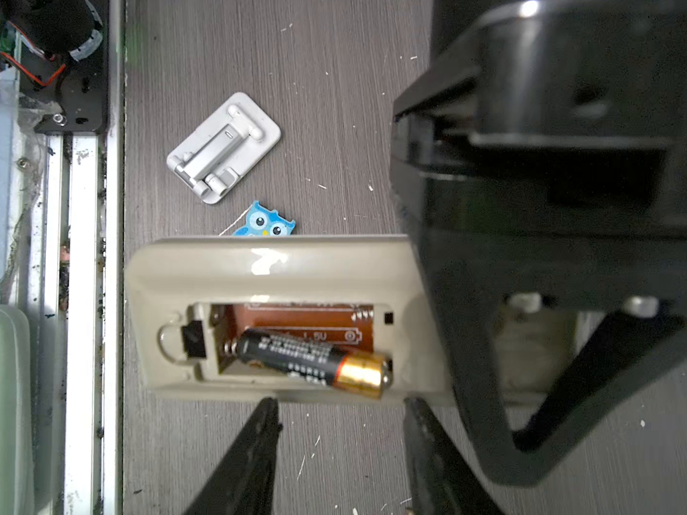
Input: Left or right of the claw is the remote near (x=283, y=261)?
Output: left
Input: Is the tilted battery near (x=313, y=357) positioned less than 0.36 inches from the arm's fingertips? (Y/N)
Output: N
Input: Please tell me if, in the camera image, the end effector must shift up or down to be aimed at the remote near (x=283, y=261).
Output: up
Input: After going 1 inch forward, am I still short of the remote near (x=283, y=261)? (Y/N)
Output: N
